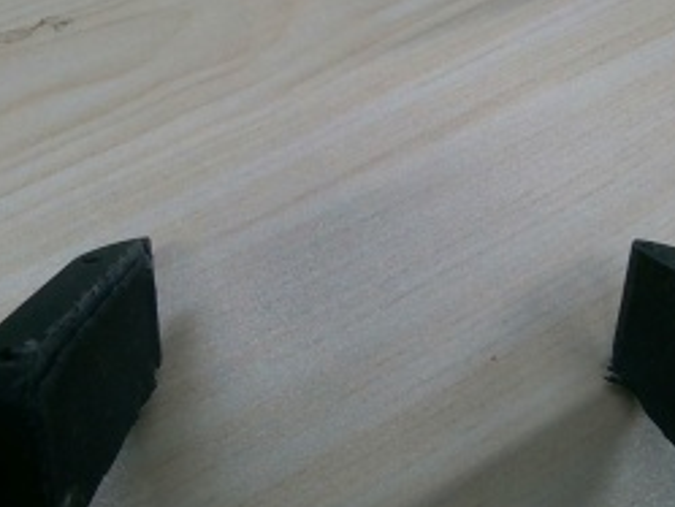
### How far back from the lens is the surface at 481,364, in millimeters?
About 105 millimeters.

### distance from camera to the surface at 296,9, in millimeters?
About 143 millimeters.

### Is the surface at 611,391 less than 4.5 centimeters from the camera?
Nope.

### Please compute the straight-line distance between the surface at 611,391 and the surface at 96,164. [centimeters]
About 11.0 centimeters.

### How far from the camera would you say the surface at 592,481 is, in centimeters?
About 9.7 centimeters.

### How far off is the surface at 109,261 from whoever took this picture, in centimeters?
About 8.1 centimeters.

